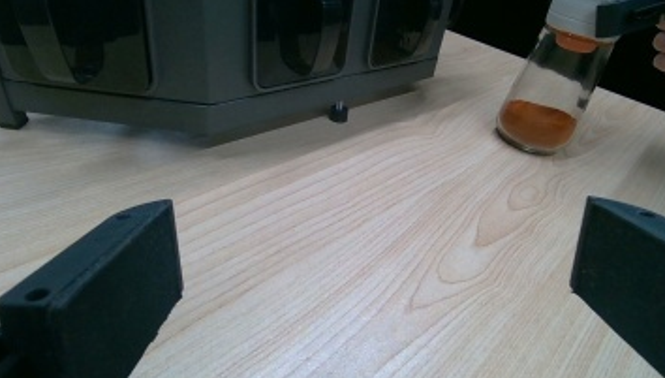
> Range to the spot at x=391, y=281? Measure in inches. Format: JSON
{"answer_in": 8.1}
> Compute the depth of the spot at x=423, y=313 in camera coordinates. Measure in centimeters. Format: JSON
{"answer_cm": 19.2}
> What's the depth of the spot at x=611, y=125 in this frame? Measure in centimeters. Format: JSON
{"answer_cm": 43.3}
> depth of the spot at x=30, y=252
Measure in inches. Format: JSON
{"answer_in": 7.3}
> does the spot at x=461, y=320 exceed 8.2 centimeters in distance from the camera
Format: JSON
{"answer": true}
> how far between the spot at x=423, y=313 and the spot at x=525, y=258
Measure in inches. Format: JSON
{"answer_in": 3.3}
